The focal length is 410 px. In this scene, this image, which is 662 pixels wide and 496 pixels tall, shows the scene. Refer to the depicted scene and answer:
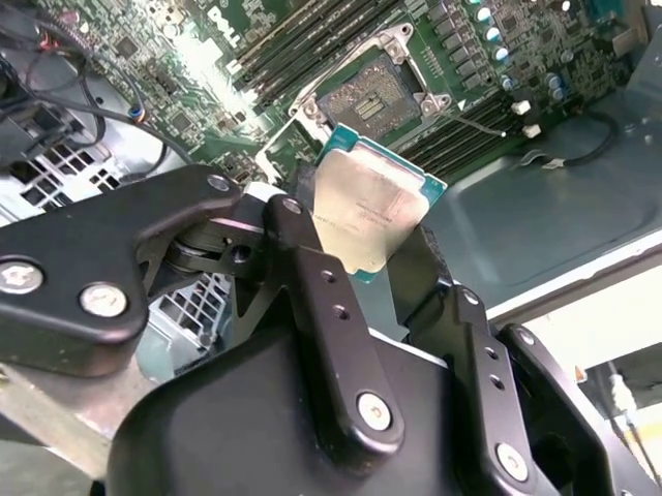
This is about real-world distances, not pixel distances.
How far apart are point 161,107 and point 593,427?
315 mm

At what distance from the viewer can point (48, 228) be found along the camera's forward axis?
69 mm

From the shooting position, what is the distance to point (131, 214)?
0.266 ft

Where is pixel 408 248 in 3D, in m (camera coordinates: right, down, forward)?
(0.029, 0.001, 0.151)

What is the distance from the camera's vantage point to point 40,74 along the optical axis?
282mm

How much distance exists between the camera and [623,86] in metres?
0.28

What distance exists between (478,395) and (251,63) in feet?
0.87

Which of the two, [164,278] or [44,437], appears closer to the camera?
[44,437]

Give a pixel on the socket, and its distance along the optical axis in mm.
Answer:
(372, 94), 292 mm

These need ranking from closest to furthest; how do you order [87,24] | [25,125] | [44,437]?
[44,437] → [25,125] → [87,24]

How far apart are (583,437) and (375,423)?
0.06m

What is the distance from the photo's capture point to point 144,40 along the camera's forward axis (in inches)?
10.92

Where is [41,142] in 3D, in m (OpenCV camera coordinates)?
(-0.173, -0.063, 0.245)

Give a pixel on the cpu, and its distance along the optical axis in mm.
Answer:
[370,205], 148 mm

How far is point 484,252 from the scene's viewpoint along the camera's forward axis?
25.6 centimetres

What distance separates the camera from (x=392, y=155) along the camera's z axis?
0.457ft

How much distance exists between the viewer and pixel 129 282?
0.223 feet

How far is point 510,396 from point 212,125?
0.936ft

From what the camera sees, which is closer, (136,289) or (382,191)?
(136,289)
